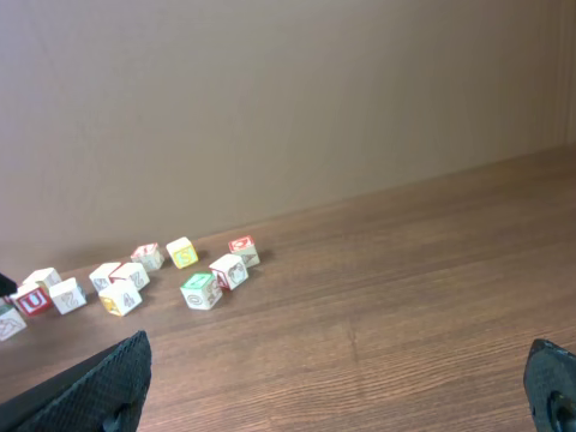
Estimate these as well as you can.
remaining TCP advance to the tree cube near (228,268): 31.8 centimeters.
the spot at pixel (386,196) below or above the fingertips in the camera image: Above.
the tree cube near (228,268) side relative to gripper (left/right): Left.
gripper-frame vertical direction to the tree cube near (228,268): Down.
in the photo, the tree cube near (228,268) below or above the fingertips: Above.
